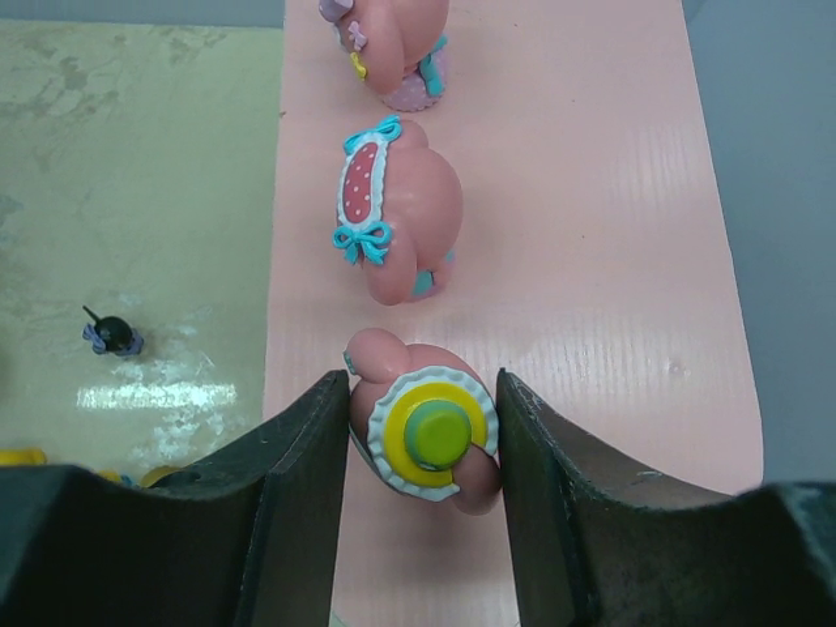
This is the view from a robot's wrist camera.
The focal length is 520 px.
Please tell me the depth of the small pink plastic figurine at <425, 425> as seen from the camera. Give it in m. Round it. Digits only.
0.12
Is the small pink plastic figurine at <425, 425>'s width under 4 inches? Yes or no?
Yes.
